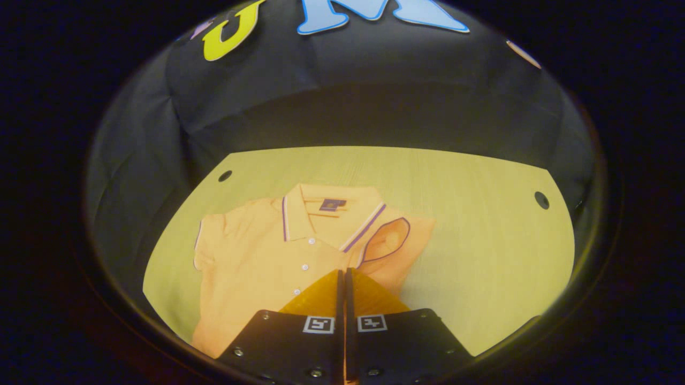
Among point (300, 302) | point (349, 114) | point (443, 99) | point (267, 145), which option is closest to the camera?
point (300, 302)

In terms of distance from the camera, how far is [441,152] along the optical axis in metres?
0.355

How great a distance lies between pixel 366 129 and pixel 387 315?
406 millimetres

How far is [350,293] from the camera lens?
0.098 metres

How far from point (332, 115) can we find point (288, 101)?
4.96 inches

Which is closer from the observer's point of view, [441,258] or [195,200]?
[441,258]

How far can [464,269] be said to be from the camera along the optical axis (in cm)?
16.1

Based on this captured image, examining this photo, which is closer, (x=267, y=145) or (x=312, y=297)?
(x=312, y=297)

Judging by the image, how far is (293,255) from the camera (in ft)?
0.732

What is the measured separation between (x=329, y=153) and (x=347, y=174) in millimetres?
111

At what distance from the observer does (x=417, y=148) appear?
38.4 centimetres

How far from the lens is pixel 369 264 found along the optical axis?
193mm

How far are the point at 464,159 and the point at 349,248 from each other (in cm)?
34.8

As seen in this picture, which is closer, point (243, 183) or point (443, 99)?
point (443, 99)

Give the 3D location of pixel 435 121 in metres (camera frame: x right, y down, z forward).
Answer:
(0.210, -0.193, 0.312)

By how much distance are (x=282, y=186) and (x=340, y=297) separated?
306 millimetres

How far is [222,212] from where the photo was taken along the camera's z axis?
0.321 m

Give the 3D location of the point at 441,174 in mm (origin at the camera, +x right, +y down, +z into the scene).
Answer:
(197, -51, 302)

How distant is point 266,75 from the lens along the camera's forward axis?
300 millimetres

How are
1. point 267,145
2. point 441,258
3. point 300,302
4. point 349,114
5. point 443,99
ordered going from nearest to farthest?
point 300,302
point 441,258
point 443,99
point 349,114
point 267,145

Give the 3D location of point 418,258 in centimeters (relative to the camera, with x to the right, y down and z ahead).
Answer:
(9.7, 9.0, 19.2)

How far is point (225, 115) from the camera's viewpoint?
42.3 centimetres

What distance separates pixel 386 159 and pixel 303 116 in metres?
0.244
